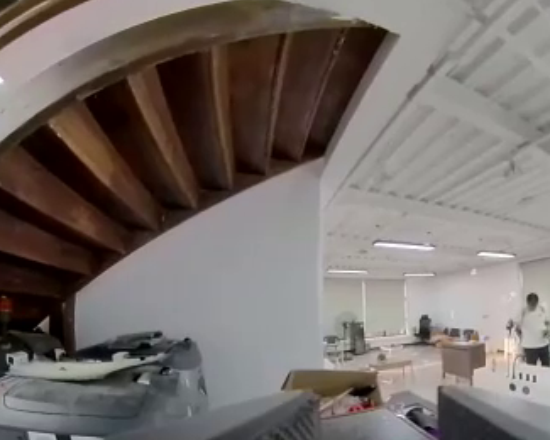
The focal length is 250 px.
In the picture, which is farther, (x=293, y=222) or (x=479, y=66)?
(x=293, y=222)

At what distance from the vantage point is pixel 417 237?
3.903m

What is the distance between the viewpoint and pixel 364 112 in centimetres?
138.8

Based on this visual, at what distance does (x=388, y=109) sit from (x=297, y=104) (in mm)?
513

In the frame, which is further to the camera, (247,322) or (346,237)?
(346,237)

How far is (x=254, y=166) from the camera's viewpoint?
6.219 ft

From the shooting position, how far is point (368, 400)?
117.9cm

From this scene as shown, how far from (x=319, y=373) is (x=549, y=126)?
2.443 meters

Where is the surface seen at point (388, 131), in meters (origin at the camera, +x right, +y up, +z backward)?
(0.661, 0.582, -1.475)

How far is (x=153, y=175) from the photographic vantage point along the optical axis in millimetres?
1409

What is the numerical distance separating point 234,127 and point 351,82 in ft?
2.309

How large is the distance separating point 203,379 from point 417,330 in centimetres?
513.0

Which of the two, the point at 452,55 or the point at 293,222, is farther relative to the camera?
the point at 293,222

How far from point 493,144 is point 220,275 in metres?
2.350

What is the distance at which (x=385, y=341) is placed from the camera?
4791 millimetres

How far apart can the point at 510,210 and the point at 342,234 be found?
2721 millimetres

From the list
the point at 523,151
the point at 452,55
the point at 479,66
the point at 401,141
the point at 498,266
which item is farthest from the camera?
the point at 498,266

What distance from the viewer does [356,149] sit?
1742 millimetres

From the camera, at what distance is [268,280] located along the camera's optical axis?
1.831 meters

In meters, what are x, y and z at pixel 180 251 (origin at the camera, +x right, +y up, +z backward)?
(-0.647, -0.196, -1.818)

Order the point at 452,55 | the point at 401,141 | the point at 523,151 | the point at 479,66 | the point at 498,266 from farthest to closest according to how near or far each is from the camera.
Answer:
the point at 498,266
the point at 401,141
the point at 523,151
the point at 479,66
the point at 452,55

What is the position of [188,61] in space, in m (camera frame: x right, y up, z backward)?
(-0.335, 0.556, -0.913)

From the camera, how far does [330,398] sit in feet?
3.943
